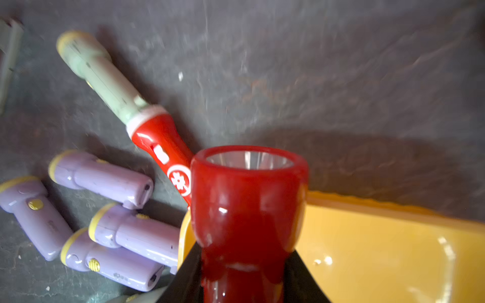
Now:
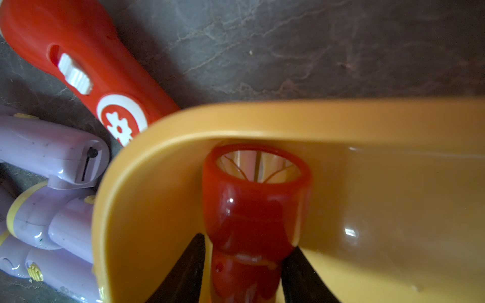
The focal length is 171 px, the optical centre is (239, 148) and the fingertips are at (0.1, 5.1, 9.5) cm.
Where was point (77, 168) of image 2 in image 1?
[140, 196]
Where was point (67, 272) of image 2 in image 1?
[120, 263]
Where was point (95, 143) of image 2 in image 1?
[149, 182]
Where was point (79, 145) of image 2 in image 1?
[143, 183]
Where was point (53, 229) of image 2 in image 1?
[120, 233]
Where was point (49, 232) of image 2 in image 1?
[116, 235]
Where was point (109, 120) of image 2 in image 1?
[173, 175]
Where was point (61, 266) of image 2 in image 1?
[115, 259]
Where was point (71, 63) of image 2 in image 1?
[161, 150]
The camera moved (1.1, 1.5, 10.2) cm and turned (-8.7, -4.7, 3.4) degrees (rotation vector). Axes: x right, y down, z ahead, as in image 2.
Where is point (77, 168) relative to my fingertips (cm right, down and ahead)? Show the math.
In image 1: (140, 196)
Lens distortion: small
With the camera's turn undone = (140, 196) rotated by (8.7, 4.7, -3.4) degrees = (163, 172)
Disparity in x = 163 - 77 = 86 px
Pixels from centre = 163 - 239 = -76 px
Depth = (focal length × move right - pixels from centre × move ahead) / disparity = (171 × 1.1 - (-76) × 10.2) / 86 = (188.1 - (-775.2)) / 86 = 963.3 / 86 = 11.2 cm
Right of the camera = (x - centre x) × depth / focal length = (77 - 239) × 11.2 / 171 = -10.6 cm
Down from the camera = (y - centre y) × depth / focal length = (168 - 148) × 11.2 / 171 = 1.3 cm
From the fingertips = (right, down, depth) - fingertips = (-10.6, 1.3, 11.2) - (0.1, 5.1, 9.5) = (-10.7, -3.8, 1.7) cm
Between the fingers? no
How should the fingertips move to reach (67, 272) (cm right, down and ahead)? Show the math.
In image 1: (120, 263)
Lens distortion: small
With the camera's turn undone = (120, 263) rotated by (8.7, 4.7, -3.4) degrees = (154, 230)
Disparity in x = 154 - 67 = 87 px
Pixels from centre = 154 - 239 = -85 px
Depth = (focal length × move right - pixels from centre × move ahead) / disparity = (171 × 1.1 - (-85) × 10.2) / 87 = (188.1 - (-867)) / 87 = 1055.1 / 87 = 12.1 cm
Right of the camera ≈ -12.3 cm
Down from the camera ≈ 8.2 cm
From the fingertips = (right, down, depth) - fingertips = (-12.3, 8.2, 12.1) - (0.1, 5.1, 9.5) = (-12.4, 3.1, 2.6) cm
Between the fingers? no
